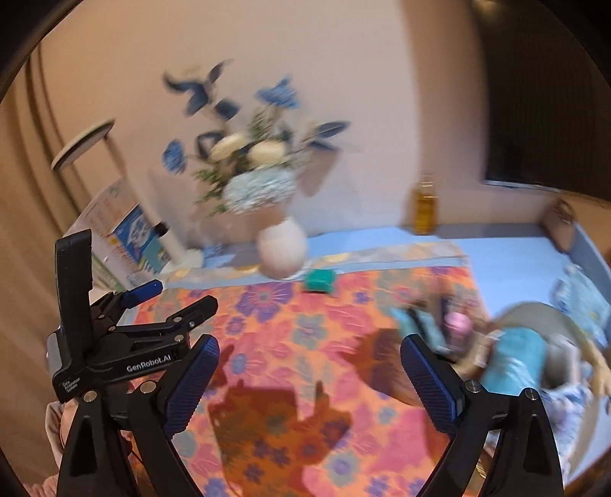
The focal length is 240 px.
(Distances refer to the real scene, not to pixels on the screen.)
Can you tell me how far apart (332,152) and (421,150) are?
0.169m

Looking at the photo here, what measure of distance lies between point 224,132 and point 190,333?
0.376 meters

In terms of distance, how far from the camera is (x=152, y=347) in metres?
0.130

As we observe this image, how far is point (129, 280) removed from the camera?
0.496m

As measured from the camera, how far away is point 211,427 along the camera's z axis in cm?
27.8

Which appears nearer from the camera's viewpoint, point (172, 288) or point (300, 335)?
point (300, 335)

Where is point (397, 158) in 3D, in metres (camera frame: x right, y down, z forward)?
(0.168, -0.210, 0.384)

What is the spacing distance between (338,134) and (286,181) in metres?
0.150

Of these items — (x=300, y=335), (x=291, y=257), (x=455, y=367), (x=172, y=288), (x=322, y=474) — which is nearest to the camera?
(x=455, y=367)

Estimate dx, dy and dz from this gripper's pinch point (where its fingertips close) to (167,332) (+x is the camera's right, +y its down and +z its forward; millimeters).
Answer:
(-109, 10, 24)

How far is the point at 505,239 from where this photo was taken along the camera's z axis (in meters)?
0.388

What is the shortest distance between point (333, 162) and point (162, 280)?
0.500 metres

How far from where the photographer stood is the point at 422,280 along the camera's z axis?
1.218 ft

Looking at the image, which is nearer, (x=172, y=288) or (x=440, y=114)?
(x=440, y=114)

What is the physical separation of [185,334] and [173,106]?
461 mm

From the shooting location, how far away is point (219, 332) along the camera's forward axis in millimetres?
404

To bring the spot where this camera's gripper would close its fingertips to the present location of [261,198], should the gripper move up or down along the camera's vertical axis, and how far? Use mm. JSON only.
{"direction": "up", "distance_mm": 138}

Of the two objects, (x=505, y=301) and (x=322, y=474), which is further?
(x=505, y=301)

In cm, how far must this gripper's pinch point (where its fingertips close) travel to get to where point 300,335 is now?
24.3

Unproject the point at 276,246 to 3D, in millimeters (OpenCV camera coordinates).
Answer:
(-52, -42, 394)

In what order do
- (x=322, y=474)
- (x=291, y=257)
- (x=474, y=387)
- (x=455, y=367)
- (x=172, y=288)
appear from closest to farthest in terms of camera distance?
(x=474, y=387), (x=455, y=367), (x=322, y=474), (x=291, y=257), (x=172, y=288)

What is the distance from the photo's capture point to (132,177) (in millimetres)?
398

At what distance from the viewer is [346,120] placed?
34.6 centimetres

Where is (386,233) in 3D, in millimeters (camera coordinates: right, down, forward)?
(171, -82, 490)

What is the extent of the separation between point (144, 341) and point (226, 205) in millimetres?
246

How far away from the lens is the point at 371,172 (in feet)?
1.361

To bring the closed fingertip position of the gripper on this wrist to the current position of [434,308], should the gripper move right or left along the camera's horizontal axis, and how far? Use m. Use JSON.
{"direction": "right", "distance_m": 0.116}
